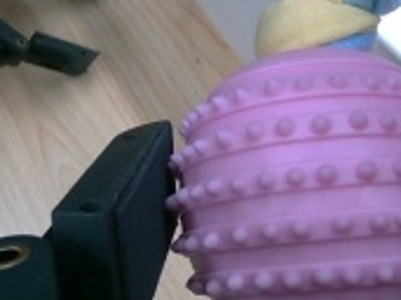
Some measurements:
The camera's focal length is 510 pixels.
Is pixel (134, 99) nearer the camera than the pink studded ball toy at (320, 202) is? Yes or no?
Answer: No
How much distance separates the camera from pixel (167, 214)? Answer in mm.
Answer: Around 100 millimeters
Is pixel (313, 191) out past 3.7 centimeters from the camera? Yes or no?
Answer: Yes
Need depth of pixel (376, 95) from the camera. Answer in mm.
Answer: Around 80 millimeters
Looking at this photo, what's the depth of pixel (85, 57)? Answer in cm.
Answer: Around 32.8 centimeters
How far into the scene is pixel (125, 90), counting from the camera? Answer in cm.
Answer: Around 33.9 centimeters
